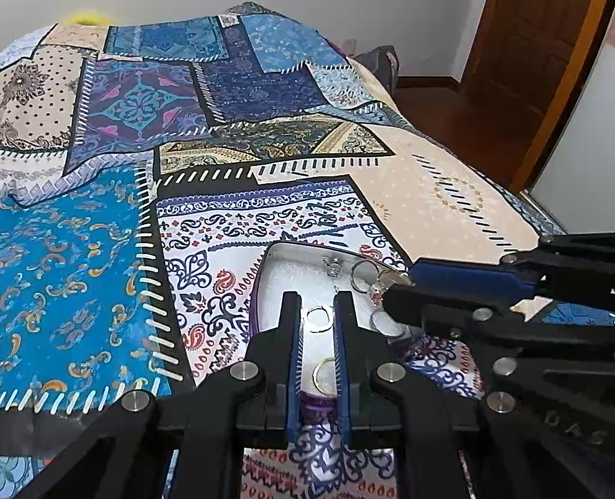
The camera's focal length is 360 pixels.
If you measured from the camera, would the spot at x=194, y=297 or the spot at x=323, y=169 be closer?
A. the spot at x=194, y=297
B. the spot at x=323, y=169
A

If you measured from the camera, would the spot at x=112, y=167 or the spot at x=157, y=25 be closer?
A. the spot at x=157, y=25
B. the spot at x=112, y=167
B

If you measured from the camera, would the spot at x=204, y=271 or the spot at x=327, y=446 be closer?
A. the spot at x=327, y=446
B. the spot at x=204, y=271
A

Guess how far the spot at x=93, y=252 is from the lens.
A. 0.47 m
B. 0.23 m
B

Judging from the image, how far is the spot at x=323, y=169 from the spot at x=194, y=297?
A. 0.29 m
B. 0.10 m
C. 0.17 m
C

